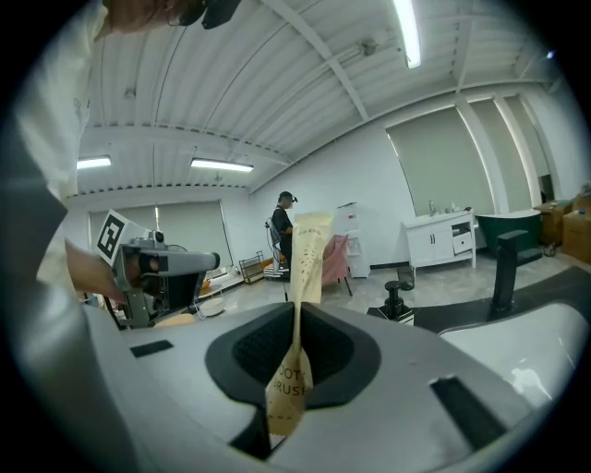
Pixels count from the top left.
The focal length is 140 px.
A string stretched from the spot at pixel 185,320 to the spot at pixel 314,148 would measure 3.55 meters.
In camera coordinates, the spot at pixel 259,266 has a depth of 4.14 meters.
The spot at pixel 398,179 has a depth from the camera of 2.01 meters.
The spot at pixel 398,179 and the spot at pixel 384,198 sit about 0.41 meters from each other.
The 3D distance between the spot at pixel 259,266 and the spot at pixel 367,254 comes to 3.08 meters.
